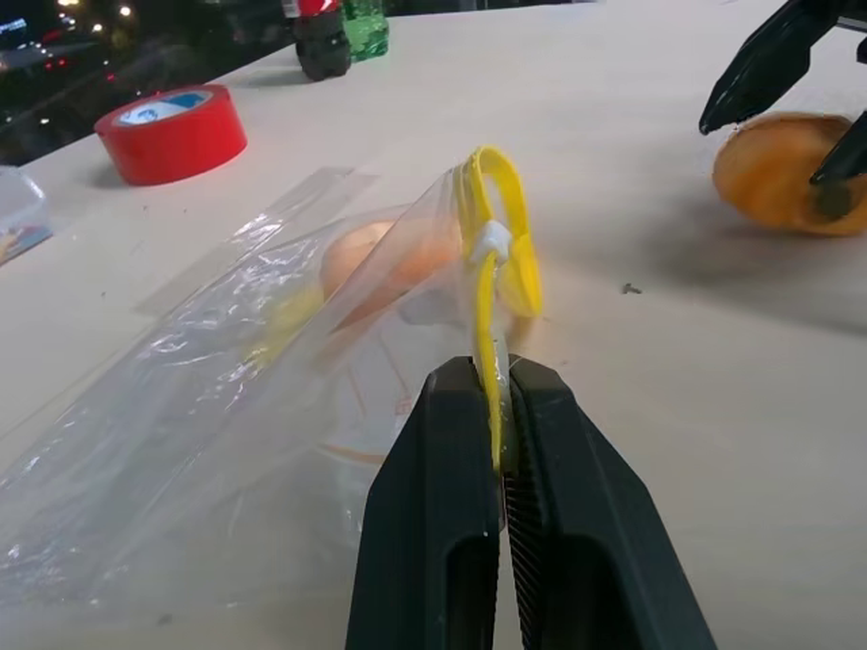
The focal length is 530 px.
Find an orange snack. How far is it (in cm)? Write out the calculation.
Pixel: (766, 163)
Edges: (789, 114), (789, 229)
Size in the image = 229 − 114 = 115 px
Physical size ≈ 4.5 cm
Distance from the camera = focal length × physical size ÷ size in the image = 530 × 4.5 ÷ 115 = 20.7 cm
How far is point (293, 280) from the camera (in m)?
0.26
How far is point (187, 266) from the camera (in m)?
0.29
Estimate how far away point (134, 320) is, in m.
0.26
